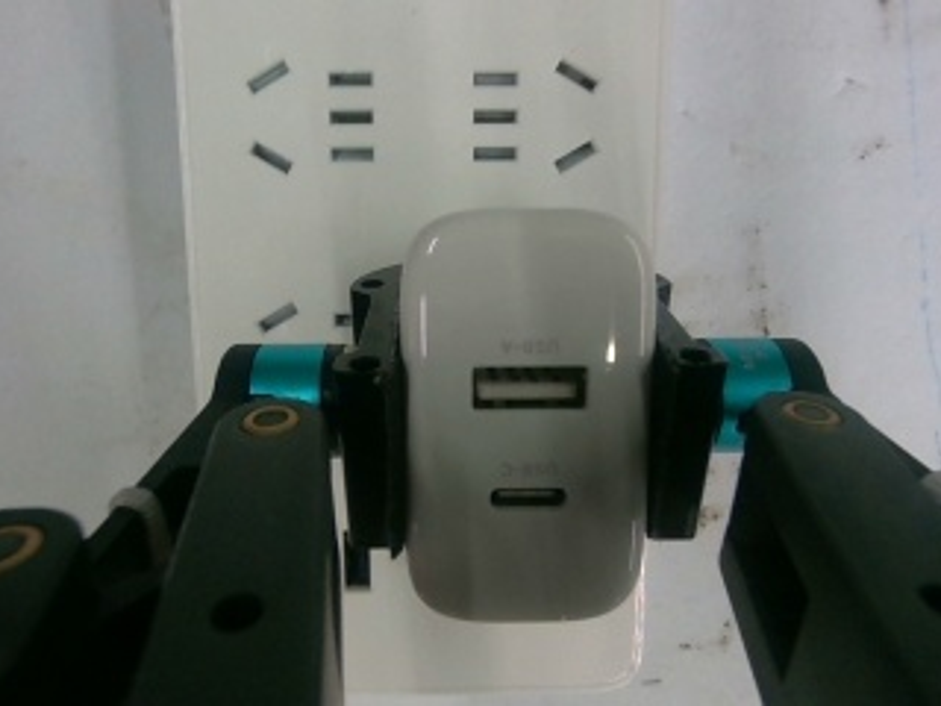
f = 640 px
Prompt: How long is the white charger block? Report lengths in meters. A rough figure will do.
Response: ~0.06 m

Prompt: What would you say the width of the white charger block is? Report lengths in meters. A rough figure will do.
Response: ~0.03 m

